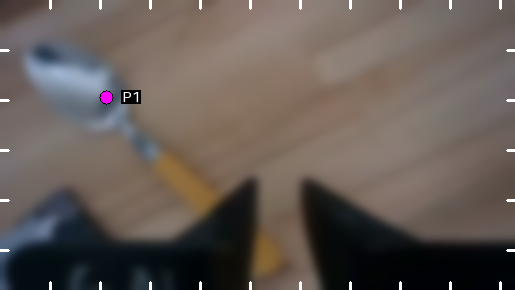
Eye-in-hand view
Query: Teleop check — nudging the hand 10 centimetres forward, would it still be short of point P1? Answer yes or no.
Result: no
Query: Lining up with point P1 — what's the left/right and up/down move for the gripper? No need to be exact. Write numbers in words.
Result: left ten centimetres and up three centimetres
